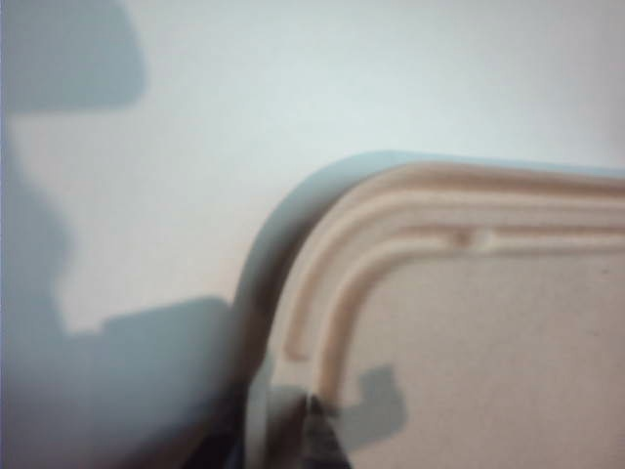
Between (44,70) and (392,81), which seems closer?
(44,70)

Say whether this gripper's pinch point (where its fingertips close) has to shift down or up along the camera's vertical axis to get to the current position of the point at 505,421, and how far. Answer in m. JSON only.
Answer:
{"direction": "down", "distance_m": 0.019}

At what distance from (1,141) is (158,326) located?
0.153 feet

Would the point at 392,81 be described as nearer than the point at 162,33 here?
No

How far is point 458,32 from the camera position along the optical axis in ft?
0.41

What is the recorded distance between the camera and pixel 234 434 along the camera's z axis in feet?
0.28

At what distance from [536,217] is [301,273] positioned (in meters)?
0.08

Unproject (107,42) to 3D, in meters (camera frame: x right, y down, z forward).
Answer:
(-0.043, -0.039, 0.090)

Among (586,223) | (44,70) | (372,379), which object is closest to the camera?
(44,70)

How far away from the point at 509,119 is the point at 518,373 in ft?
0.26

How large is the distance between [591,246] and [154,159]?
139 millimetres

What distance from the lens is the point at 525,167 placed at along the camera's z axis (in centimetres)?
13.6

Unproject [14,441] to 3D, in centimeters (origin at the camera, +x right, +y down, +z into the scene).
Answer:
(-6.0, 4.0, 8.7)

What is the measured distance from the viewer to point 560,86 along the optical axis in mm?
141

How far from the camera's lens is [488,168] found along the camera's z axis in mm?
130

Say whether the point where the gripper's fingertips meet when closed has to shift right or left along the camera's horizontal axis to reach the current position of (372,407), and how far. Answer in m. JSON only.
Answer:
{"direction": "right", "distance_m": 0.023}

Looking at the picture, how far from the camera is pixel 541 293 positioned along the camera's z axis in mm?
141

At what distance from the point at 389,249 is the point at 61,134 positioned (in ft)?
0.26

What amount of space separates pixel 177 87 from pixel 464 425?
11.8 centimetres

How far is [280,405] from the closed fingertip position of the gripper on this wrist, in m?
0.008

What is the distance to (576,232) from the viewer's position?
14.7 cm

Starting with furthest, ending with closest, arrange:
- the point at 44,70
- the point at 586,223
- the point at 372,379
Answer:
the point at 586,223 → the point at 372,379 → the point at 44,70

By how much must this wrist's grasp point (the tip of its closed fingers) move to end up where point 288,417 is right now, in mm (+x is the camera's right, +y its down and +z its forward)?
(2, 5, 9)

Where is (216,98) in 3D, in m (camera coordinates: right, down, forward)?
(-0.023, -0.030, 0.099)

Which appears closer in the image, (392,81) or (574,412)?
(392,81)

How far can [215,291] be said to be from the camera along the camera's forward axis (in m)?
0.10

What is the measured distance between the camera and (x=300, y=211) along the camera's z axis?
0.11m
